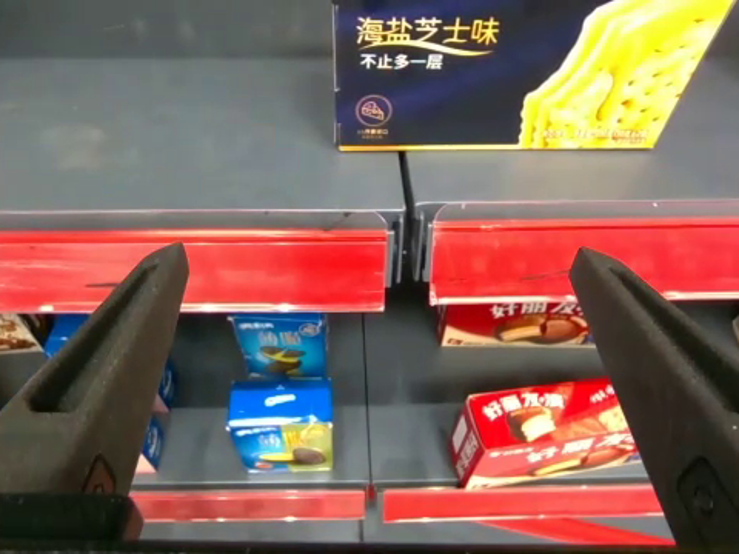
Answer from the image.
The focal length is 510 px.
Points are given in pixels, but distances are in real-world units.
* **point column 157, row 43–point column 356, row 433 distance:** 0.453 m
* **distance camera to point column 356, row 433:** 0.595 m
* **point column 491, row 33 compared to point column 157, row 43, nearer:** point column 491, row 33
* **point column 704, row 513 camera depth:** 0.080 m
